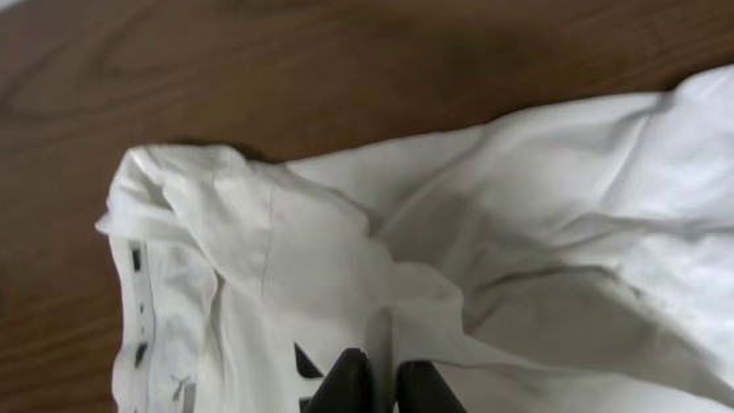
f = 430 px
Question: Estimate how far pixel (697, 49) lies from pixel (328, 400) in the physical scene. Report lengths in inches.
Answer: ~9.9 in

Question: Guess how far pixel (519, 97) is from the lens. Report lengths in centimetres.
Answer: ~22.9 cm

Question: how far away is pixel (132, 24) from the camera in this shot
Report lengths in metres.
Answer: ~0.320 m

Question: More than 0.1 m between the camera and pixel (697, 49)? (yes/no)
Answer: yes

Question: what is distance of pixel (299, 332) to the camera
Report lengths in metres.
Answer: ~0.218 m

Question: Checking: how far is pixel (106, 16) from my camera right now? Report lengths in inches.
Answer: ~12.9 in

